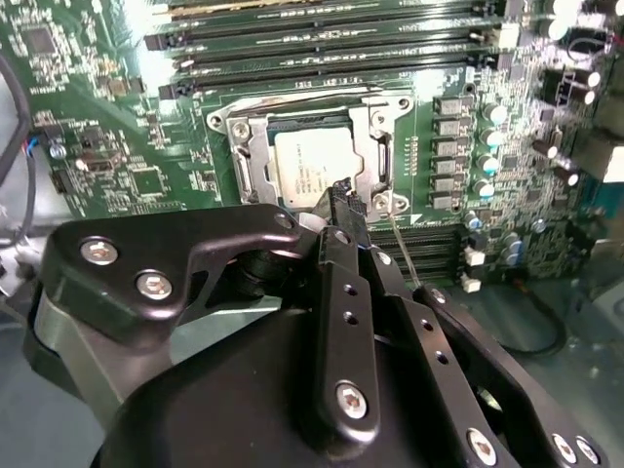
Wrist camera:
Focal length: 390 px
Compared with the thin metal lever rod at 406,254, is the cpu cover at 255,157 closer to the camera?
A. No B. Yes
B
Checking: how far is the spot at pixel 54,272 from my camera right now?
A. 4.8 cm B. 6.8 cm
B
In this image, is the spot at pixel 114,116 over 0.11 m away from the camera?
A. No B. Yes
B
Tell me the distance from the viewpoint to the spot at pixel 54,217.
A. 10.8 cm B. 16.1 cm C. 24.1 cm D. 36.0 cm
C
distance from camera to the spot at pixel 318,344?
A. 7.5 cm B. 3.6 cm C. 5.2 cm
A
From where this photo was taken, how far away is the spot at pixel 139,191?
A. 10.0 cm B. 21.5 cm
B
